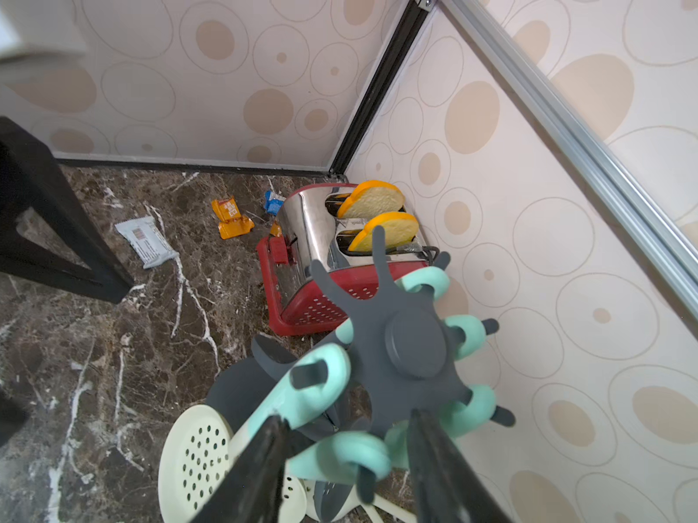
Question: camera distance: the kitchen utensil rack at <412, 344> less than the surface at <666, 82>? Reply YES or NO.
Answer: YES

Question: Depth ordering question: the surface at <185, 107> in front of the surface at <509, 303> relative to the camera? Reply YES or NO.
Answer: NO

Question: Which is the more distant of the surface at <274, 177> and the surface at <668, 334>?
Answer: Of the surface at <274, 177> and the surface at <668, 334>, the one farther from the camera is the surface at <274, 177>.

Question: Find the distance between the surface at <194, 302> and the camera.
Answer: In this image, the depth of the surface at <194, 302> is roughly 18.6 inches.

